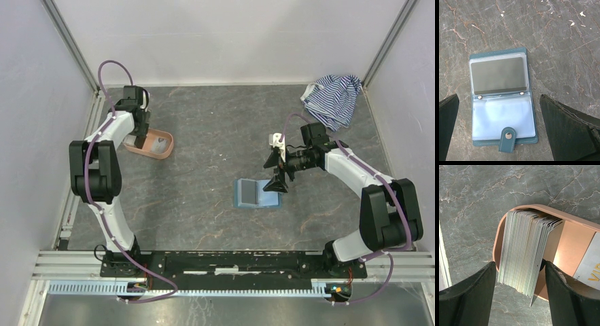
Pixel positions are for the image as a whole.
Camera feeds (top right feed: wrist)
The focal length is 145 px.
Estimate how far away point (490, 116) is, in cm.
23.0
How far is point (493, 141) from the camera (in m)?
0.219
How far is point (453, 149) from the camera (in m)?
0.243
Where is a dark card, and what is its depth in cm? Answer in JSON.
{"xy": [498, 75], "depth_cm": 23.5}
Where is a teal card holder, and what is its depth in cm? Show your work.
Position in the image: (503, 101)
Opposite edges: (493, 51), (506, 152)
Span in pixels = sqrt((506 - 493)^2 + (152 - 51)^2) = 102 px
Actual span ≈ 16.6 cm
Distance = focal length * actual span / span in pixels = 145 * 16.6 / 102 = 23.6 cm
